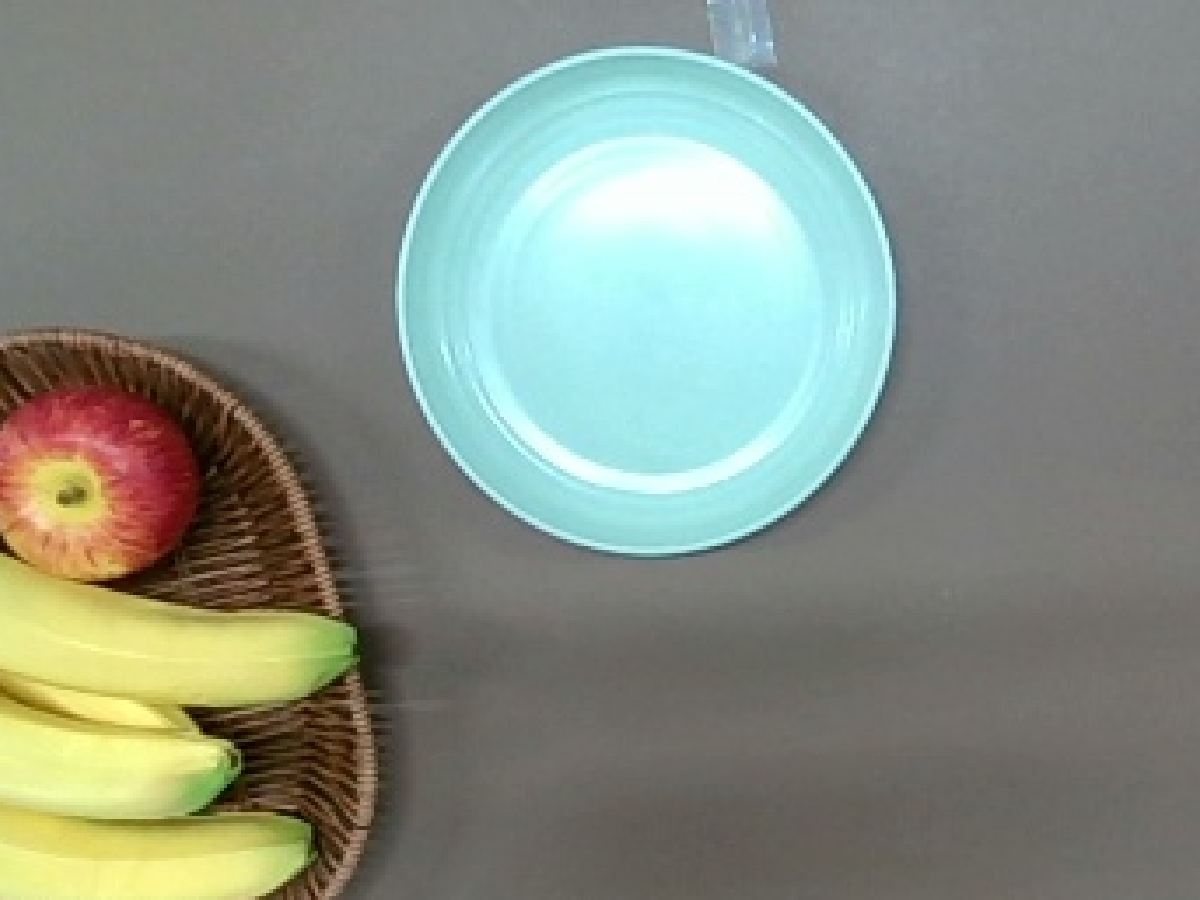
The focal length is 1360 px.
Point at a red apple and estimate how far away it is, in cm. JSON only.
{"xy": [89, 471], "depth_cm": 50.8}
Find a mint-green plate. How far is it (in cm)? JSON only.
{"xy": [641, 271], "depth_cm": 54.8}
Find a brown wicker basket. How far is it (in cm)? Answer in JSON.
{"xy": [253, 551], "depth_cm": 56.5}
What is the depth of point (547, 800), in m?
0.594
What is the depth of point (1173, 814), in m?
0.588
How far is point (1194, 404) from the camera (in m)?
0.559
